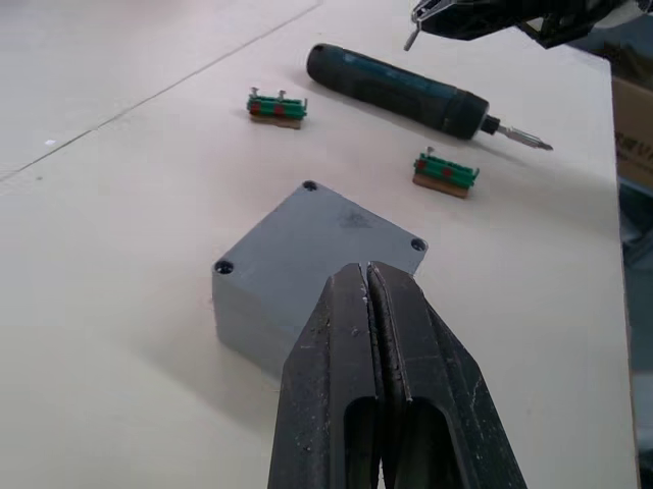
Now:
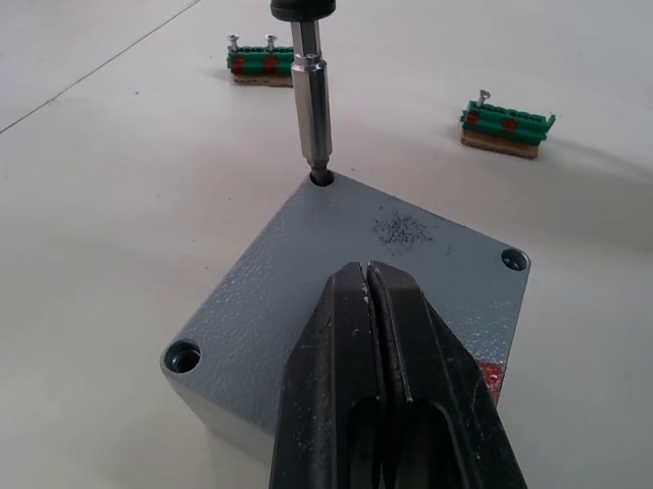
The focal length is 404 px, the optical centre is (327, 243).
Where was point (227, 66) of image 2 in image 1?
[246, 108]
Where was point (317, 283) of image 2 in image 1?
[301, 242]
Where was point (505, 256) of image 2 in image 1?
[414, 243]
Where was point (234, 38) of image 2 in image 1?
[254, 89]
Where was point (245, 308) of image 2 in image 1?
[259, 249]
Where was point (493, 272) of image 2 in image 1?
[405, 250]
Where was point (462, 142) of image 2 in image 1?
[413, 181]
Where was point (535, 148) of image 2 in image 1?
[465, 190]
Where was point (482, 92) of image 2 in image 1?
[429, 147]
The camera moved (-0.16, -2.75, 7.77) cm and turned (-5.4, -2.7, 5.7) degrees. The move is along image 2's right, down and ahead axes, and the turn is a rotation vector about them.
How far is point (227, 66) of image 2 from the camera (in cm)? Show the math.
In image 1: (246, 108)
Lens distortion: small
Corrected for the turn = (246, 108) rotated by (5.4, 2.7, -5.7) degrees = (248, 74)
Shift in x = 248 - 227 = 21 px
Pixels from centre = 248 - 327 = -79 px
Depth = (focal length * move right - pixels from centre * move ahead) / shift = (404 * (-0.16) - (-79) * 7.77) / 21 = (-64.64 - (-613.83)) / 21 = 549.19 / 21 = 26.2 cm
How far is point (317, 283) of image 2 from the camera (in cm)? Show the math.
In image 1: (301, 242)
Lens distortion: small
Corrected for the turn = (301, 242) rotated by (5.4, 2.7, -5.7) degrees = (318, 206)
Shift in y = 206 - 283 = -77 px
Pixels from centre = 206 - 243 = -37 px
Depth = (focal length * move down - pixels from centre * move ahead) / shift = (404 * (-2.75) - (-37) * 7.77) / (-77) = (-1111 - (-287.49)) / (-77) = -823.51 / (-77) = 10.7 cm
